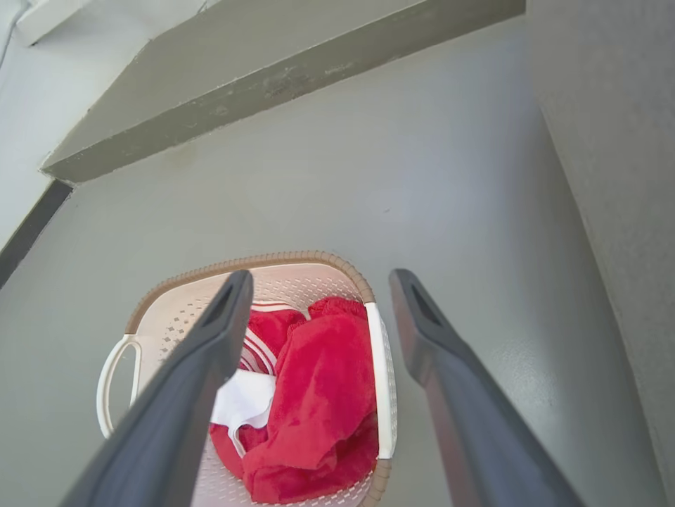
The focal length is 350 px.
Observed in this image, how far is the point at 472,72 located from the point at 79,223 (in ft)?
2.572

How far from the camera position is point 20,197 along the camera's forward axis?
66.9cm

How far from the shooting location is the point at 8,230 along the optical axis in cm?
68.0

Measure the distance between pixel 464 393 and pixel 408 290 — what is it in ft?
0.115

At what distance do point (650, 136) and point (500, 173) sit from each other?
247mm

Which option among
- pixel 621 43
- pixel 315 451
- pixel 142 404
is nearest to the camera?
pixel 142 404

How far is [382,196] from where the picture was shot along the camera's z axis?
0.458 metres

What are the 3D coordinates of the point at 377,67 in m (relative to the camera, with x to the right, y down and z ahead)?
(0.063, -0.289, 0.535)

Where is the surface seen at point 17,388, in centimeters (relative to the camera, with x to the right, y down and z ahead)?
(-61.0, 25.9, 58.8)

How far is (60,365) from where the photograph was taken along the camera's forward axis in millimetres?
568

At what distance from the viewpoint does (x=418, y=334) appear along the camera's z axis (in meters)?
0.084

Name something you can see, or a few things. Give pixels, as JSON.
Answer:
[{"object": "basket", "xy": [252, 262]}]

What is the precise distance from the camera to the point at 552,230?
14.73 inches

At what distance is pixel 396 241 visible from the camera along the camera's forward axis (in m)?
0.429

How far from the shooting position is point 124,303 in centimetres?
56.3

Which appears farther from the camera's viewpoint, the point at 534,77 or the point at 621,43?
the point at 534,77

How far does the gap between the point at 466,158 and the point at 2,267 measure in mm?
970

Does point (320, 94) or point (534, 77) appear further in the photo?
point (320, 94)
